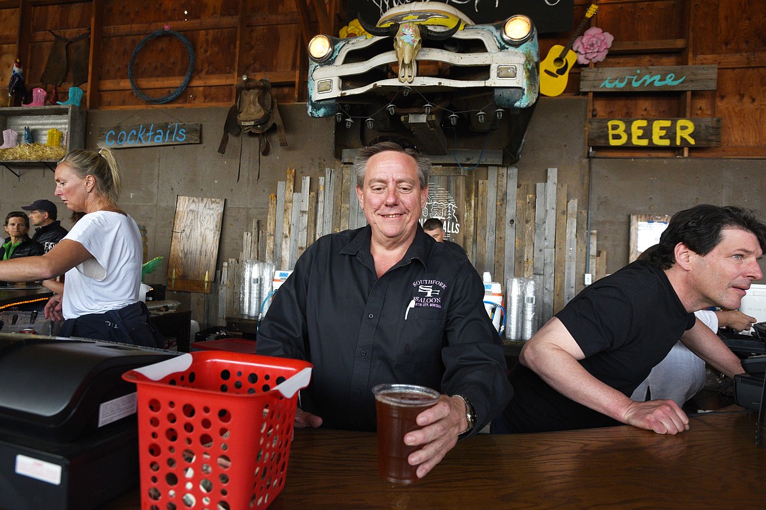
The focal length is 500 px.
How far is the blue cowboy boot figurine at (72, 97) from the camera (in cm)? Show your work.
Endpoints: (56, 102), (81, 102)
True span ≈ 30.1 cm
Span in pixels = 81 - 56 = 25 px
Distance from the camera = focal length · true span / span in pixels = 500 · 30.1 / 25 = 602.0 cm
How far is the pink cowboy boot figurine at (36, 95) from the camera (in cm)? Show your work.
Endpoints: (23, 104), (45, 104)
True span ≈ 26.7 cm
Span in pixels = 45 - 23 = 22 px
Distance from the camera = focal length · true span / span in pixels = 500 · 26.7 / 22 = 606.8 cm
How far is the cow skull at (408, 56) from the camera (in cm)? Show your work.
Endpoints: (409, 22), (404, 83)
True span ≈ 38.0 cm
Span in pixels = √((409 - 404)² + (83 - 22)²) = 61 px
Distance from the camera = focal length · true span / span in pixels = 500 · 38.0 / 61 = 311.5 cm
